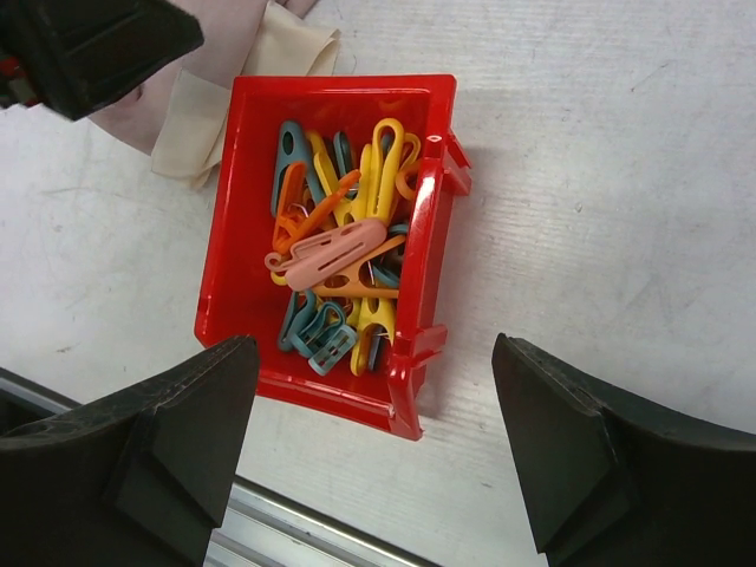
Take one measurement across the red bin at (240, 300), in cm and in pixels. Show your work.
Real size ≈ 17.9 cm
Edge pixels: (308, 407), (362, 77)
Size in the image = √((362 - 308)² + (407 - 77)²) = 334 px
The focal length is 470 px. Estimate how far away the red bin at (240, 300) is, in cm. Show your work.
Depth = focal length × real size / size in the image = 470 × 17.9 / 334 = 25.2 cm
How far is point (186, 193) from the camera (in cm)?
35.4
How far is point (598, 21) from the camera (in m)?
0.256
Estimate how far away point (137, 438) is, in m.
0.080
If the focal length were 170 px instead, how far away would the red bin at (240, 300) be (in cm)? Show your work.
Depth = focal length × real size / size in the image = 170 × 17.9 / 334 = 9.1 cm
